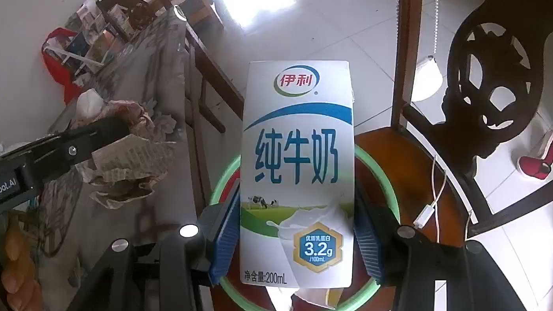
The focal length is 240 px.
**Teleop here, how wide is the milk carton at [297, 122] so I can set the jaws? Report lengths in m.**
Around 0.050 m

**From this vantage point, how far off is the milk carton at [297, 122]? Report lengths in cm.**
Around 10.9 cm

